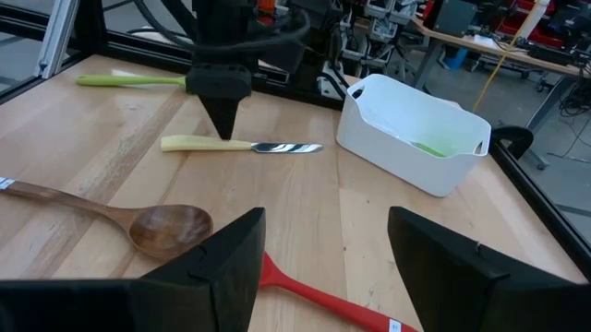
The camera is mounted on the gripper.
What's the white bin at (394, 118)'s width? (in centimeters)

18.0 centimeters

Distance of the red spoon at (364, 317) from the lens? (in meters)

0.243 meters

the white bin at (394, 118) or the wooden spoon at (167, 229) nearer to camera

The wooden spoon

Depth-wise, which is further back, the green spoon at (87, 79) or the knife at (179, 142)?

The green spoon

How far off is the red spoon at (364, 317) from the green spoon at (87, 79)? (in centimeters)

46.8 centimeters

